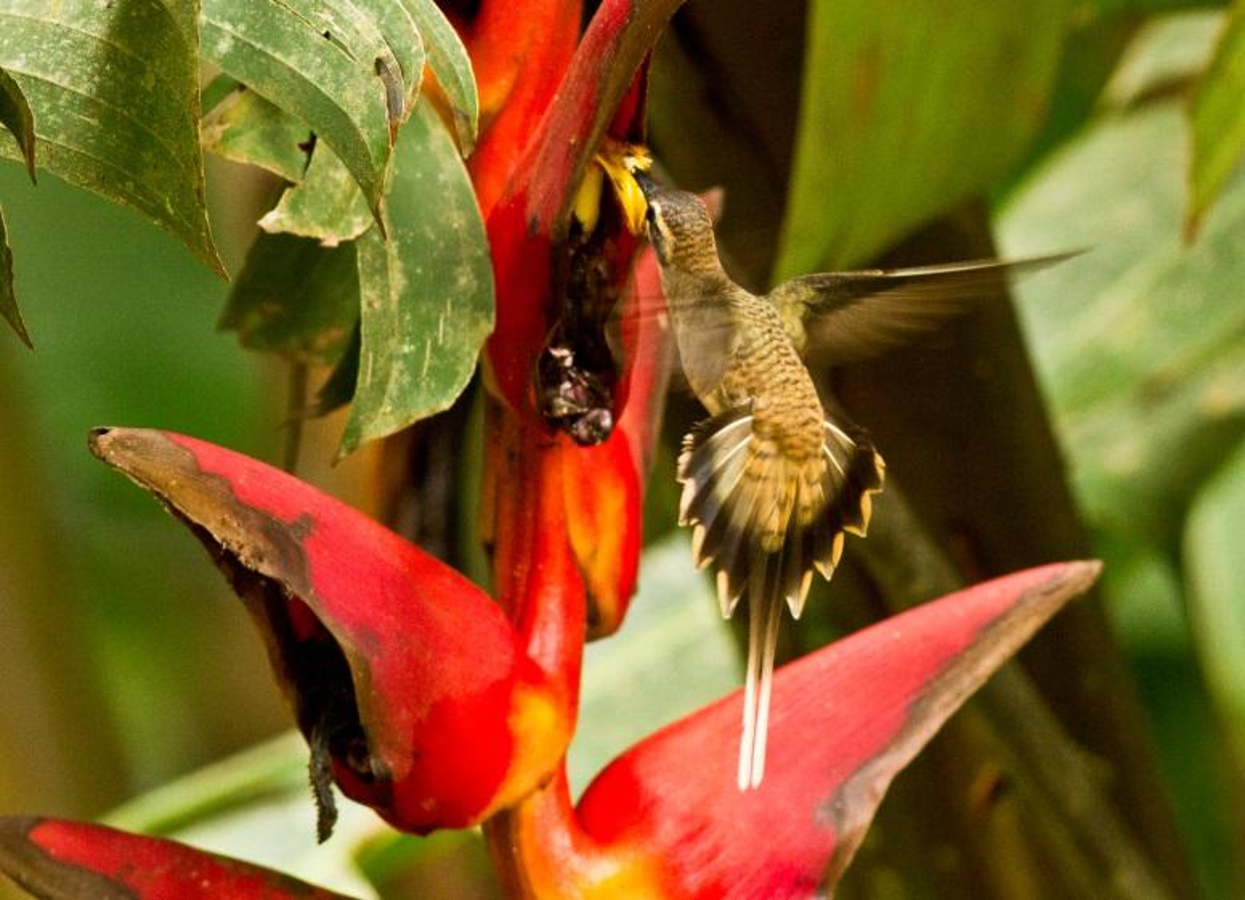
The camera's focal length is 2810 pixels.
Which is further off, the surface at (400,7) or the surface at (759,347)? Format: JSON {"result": "surface at (759,347)"}
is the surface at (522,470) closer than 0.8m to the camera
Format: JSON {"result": true}
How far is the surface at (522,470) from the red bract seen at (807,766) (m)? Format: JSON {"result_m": 0.084}
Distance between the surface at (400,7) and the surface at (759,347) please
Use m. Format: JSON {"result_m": 0.119}
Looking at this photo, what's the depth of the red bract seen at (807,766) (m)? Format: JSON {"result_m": 0.576}
